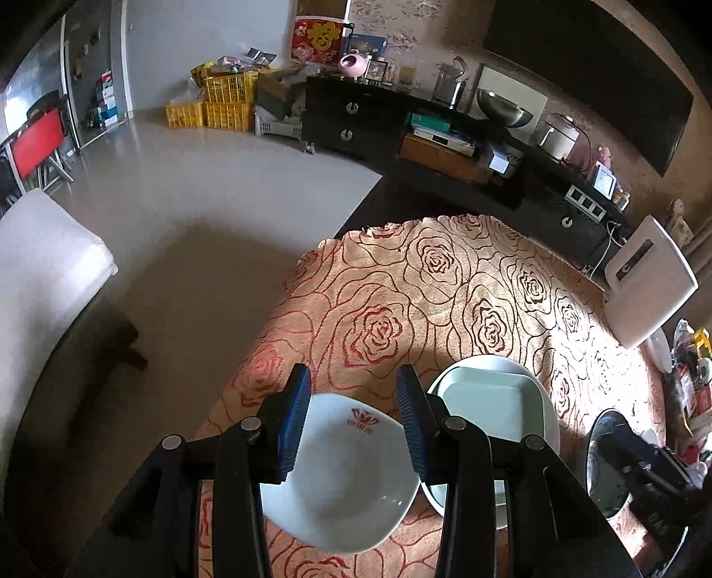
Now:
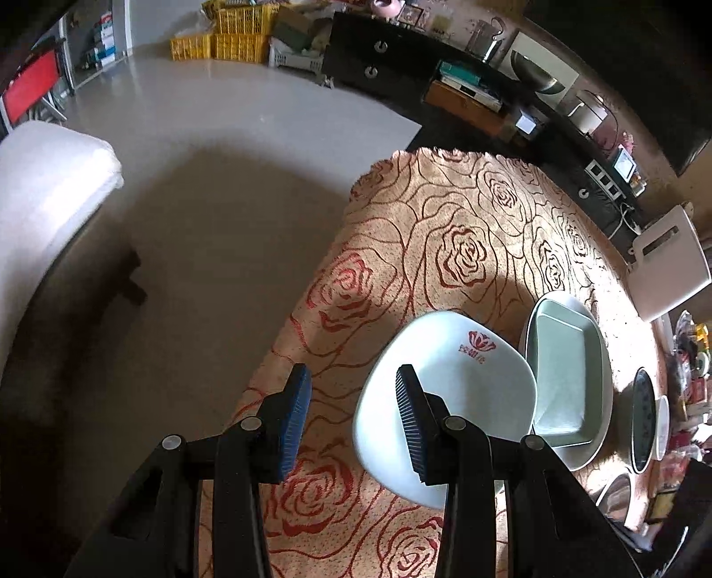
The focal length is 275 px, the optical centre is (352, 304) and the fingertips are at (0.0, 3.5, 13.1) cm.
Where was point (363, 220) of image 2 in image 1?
[281, 315]
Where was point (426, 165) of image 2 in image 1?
[350, 249]
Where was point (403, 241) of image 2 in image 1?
[314, 330]
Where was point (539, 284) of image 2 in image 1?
[467, 348]
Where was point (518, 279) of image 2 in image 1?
[438, 347]
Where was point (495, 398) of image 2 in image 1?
[383, 465]
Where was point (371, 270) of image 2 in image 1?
[282, 359]
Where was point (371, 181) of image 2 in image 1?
[297, 273]
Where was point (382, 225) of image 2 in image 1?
[296, 318]
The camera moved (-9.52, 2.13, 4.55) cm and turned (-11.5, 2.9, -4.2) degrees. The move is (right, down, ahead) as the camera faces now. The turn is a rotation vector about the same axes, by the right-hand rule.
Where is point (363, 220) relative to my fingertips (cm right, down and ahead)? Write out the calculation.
In image 1: (281, 315)
Lens distortion: small
Without the rotation = (281, 315) rotated by (11.5, -2.9, 4.2) degrees = (266, 253)
Parallax in x = 266 − 363 = -97 px
Pixels from centre = 266 − 352 = -86 px
Depth = (focal length × move right − pixels from centre × move ahead) ÷ parallax = (275 × (-9.52) − (-86) × 4.55) ÷ (-97) = (-2618 − (-391.3)) ÷ (-97) = -2226.7 ÷ (-97) = 23.0 cm
Right of the camera ≈ 0.9 cm
Down from the camera ≈ -7.2 cm
From the fingertips = (right, down, depth) − fingertips = (0.9, -7.2, 23.0) − (0.0, 3.5, 13.1) = (0.9, -10.7, 9.9) cm
Would the fingertips close on that exact spot? no
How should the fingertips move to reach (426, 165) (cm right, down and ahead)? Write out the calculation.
In image 1: (350, 249)
Lens distortion: too large to triangulate
Depth by eye ≈ 27.7 cm
Right of the camera ≈ 8.4 cm
Down from the camera ≈ -15.9 cm
From the fingertips = (right, down, depth) − fingertips = (8.4, -15.9, 27.7) − (0.0, 3.5, 13.1) = (8.4, -19.4, 14.6) cm
Would the fingertips close on that exact spot? no
